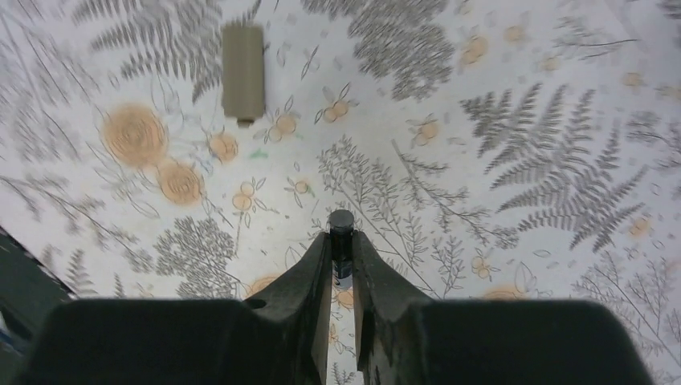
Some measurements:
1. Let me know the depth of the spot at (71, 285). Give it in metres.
About 0.246 metres.
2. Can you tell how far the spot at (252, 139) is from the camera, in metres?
About 0.228 metres.
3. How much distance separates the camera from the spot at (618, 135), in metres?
About 0.239 metres.
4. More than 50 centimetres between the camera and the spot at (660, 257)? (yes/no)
No.
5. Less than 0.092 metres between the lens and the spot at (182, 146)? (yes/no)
No.
